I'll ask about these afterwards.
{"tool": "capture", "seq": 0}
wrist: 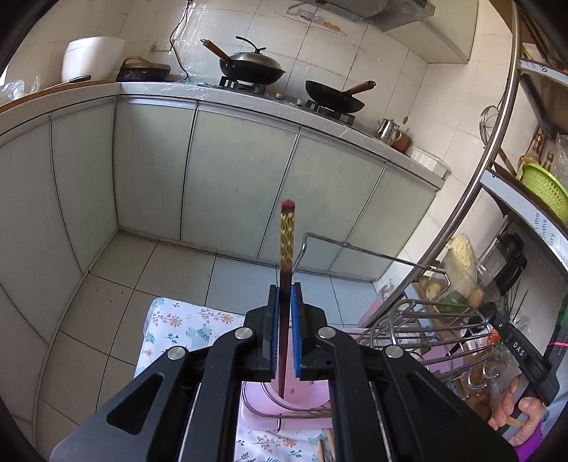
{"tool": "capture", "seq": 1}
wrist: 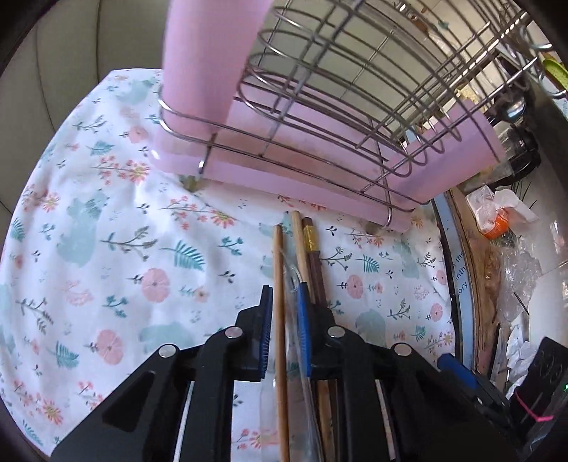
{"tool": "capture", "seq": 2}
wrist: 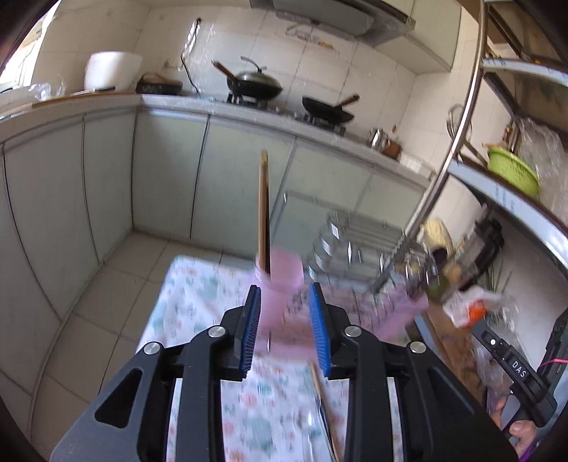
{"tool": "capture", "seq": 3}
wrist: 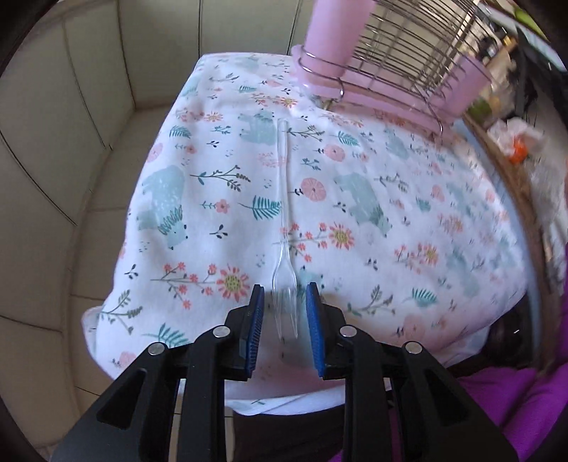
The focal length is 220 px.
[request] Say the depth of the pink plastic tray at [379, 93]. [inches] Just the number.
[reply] 8.5
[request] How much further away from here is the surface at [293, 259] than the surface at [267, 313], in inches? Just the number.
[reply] 0.8
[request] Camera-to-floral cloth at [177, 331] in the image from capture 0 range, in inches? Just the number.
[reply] 10.8
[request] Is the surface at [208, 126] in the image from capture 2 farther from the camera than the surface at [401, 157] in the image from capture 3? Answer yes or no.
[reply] Yes
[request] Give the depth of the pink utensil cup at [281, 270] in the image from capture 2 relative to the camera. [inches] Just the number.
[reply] 10.0
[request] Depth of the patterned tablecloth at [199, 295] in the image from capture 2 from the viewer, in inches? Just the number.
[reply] 14.1
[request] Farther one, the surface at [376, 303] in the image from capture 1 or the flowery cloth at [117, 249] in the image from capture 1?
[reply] surface at [376, 303] in the image from capture 1
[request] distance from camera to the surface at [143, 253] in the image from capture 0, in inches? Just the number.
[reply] 36.2
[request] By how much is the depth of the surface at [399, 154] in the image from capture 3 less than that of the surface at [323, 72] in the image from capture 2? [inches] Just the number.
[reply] 36.3
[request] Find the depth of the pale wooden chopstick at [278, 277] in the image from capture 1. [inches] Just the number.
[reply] 6.1
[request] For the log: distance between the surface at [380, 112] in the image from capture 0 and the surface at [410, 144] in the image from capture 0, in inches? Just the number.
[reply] 11.3
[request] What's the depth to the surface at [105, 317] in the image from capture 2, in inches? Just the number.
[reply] 24.3
